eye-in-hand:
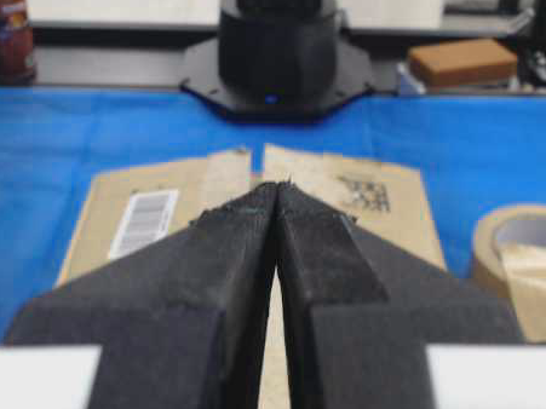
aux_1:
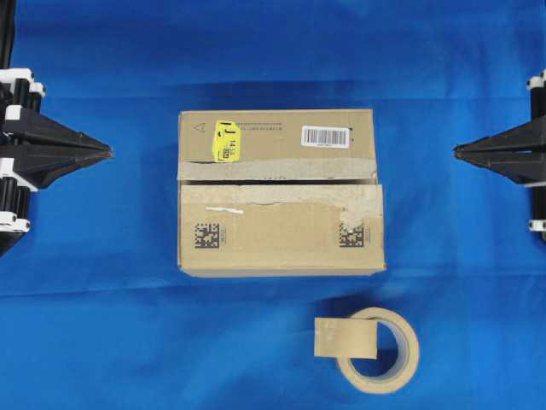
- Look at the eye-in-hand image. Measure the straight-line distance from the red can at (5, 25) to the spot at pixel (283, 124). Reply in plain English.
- The straight-line distance between the red can at (5, 25) and the spot at pixel (283, 124) is 31.8 centimeters.
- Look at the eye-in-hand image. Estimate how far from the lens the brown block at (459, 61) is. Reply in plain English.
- The range from the camera to the brown block at (459, 61) is 80.8 centimeters.
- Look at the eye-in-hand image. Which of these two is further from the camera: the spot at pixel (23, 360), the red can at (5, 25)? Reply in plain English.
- Of the spot at pixel (23, 360) and the red can at (5, 25), the one sitting further away is the red can at (5, 25).
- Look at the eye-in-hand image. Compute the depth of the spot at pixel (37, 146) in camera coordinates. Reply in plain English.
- Looking through the camera, the spot at pixel (37, 146) is about 69.5 centimeters away.
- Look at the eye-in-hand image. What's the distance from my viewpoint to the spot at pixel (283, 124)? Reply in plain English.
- The picture puts the spot at pixel (283, 124) at a depth of 73.2 centimeters.
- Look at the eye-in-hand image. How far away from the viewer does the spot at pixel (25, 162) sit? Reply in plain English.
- From the lens, the spot at pixel (25, 162) is about 67.0 centimeters away.
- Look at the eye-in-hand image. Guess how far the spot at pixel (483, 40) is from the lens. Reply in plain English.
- The spot at pixel (483, 40) appears at a camera distance of 85.4 centimeters.
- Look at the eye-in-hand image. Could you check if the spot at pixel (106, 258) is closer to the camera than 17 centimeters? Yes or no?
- No
